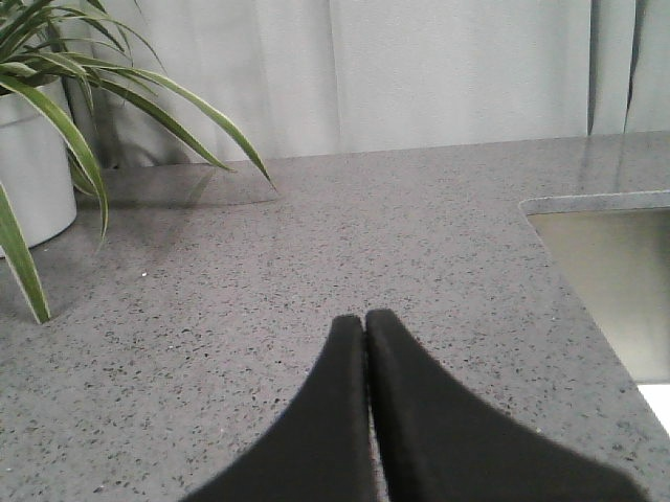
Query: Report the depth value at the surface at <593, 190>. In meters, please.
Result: Maybe 0.454 meters.
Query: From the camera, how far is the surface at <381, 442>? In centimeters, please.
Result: That's 10.5 centimeters.
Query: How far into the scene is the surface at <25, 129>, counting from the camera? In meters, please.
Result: Its depth is about 0.420 meters.
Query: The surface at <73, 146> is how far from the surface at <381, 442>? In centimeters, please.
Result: roughly 31.0 centimeters
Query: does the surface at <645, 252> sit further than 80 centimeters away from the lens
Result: No.
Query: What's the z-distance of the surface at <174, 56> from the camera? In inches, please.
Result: Depth: 23.2 inches.
